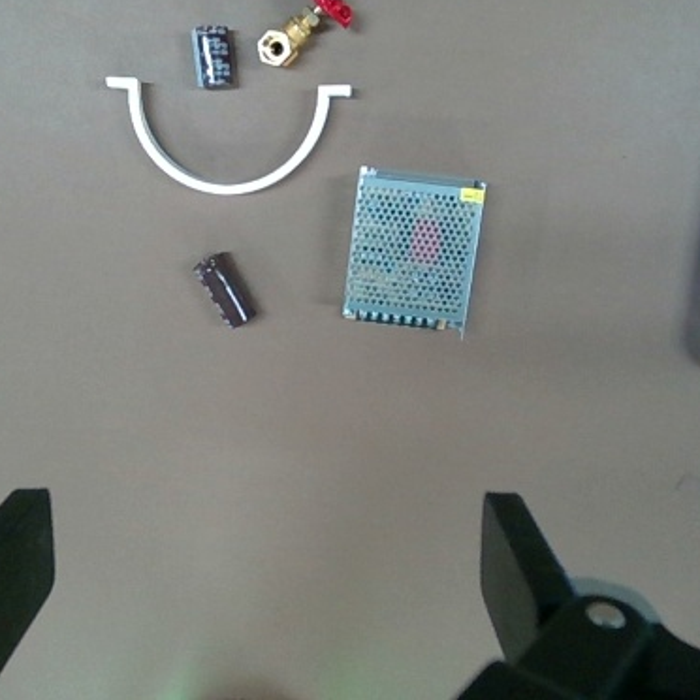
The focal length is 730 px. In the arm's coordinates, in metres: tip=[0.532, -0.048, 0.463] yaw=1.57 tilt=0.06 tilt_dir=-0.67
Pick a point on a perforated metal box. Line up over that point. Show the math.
Perforated metal box: at (416, 221)
Going straight down, the gripper lands at: (321, 255)
Error right in the picture ≈ 0.078 m
Error up in the picture ≈ 0.032 m
Picture right, in the arm's axes = (cos(yaw), sin(yaw)) = (cos(1.57), sin(1.57)) = (0.001, 1.000)
Picture up, in the arm's axes = (-sin(yaw), cos(yaw)) = (-1.000, 0.001)
Move = error right × picture right + error up × picture up = 0.078 × (0.001, 1.000) + 0.032 × (-1.000, 0.001) = (-0.032, 0.078) m
Goal = tip + move = (0.532, -0.048) + (-0.032, 0.078) = (0.500, 0.030) m
Distance to move = √((-0.032)² + 0.078²) = 0.084 m
Lined up already (within 0.02 m)? 0.084 ≥ 0.02, so no
